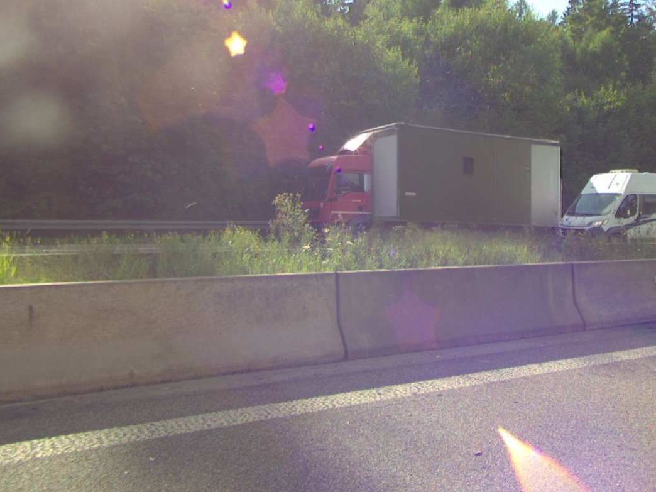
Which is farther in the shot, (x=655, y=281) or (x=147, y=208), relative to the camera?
(x=147, y=208)

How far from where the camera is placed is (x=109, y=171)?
27579 mm

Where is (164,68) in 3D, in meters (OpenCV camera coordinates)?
(-7.01, -7.37, 26.81)

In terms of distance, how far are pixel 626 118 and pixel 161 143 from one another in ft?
105

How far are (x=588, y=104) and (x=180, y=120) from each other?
29.7 m

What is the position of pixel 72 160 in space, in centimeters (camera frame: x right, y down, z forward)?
(-996, -325, 2480)

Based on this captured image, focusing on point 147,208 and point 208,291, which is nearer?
point 208,291

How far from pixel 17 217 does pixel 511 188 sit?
17.2 metres

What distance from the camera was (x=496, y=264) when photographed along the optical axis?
24.4ft

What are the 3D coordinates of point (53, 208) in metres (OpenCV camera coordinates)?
(-10.84, -1.47, 25.18)

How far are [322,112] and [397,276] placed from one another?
77.6 ft

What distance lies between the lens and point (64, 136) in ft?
82.9

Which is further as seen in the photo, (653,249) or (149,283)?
(653,249)

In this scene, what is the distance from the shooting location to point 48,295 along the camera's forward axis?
5204mm

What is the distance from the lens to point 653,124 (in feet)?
145

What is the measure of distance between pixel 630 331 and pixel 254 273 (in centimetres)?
474

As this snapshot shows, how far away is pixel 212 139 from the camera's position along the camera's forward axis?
28235 millimetres

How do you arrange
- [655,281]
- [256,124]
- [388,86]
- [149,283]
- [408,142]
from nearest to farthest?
[149,283]
[655,281]
[408,142]
[256,124]
[388,86]

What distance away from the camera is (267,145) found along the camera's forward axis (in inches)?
1126

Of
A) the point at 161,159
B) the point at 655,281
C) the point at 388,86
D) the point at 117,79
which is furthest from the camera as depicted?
the point at 388,86

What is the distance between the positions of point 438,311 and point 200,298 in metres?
2.71

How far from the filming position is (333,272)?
21.0 ft

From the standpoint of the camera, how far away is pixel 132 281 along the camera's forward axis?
5573 mm
